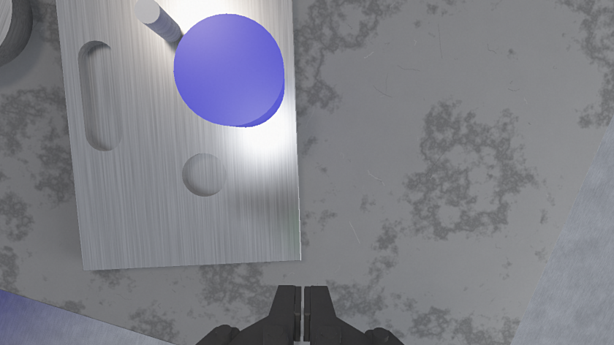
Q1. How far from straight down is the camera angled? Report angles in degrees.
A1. 7°

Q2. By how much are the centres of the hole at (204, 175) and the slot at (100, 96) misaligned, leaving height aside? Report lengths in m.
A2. 0.077 m

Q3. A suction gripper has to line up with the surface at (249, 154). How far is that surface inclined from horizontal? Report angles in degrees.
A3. 0°

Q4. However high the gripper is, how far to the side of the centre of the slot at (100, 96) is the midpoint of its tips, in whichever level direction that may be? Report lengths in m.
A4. 0.143 m

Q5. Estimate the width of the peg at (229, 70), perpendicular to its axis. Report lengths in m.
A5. 0.049 m

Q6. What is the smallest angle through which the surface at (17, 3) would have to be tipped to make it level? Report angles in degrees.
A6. 88°

